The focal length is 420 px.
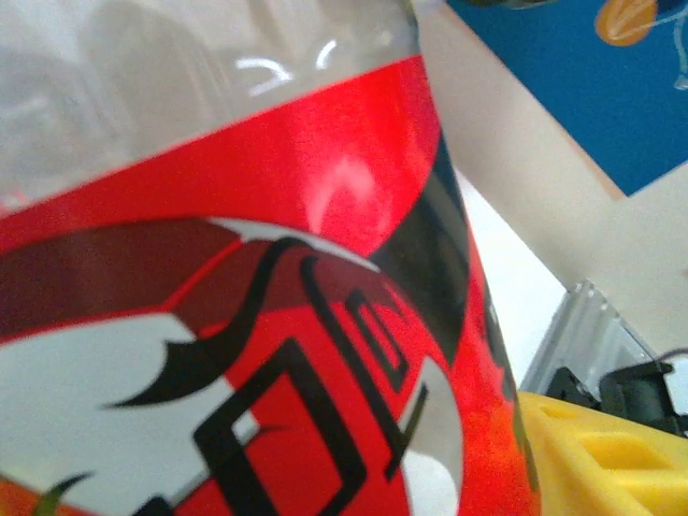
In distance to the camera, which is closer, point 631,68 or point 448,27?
point 631,68

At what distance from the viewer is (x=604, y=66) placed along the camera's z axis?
21.43 inches

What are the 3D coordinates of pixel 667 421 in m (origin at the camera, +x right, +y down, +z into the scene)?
(0.259, 0.132, 0.336)

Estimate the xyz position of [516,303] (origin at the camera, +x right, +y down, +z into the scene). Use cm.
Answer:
(22.5, 6.1, 55.3)

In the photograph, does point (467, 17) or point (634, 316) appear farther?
point (634, 316)

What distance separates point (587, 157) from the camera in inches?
23.68

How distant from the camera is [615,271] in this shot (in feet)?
2.122

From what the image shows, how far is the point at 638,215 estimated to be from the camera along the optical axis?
1.956ft

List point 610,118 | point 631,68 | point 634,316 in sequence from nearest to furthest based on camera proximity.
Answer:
1. point 631,68
2. point 610,118
3. point 634,316

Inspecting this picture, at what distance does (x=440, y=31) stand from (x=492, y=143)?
190 millimetres

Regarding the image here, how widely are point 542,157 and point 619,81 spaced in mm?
135

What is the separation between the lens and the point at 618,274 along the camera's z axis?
64.7cm

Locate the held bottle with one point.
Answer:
(269,301)

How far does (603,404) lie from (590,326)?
25.2cm

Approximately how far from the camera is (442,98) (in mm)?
686

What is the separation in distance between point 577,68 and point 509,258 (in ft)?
0.888

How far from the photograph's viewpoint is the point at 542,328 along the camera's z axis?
0.555 m

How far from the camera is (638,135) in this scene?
556mm
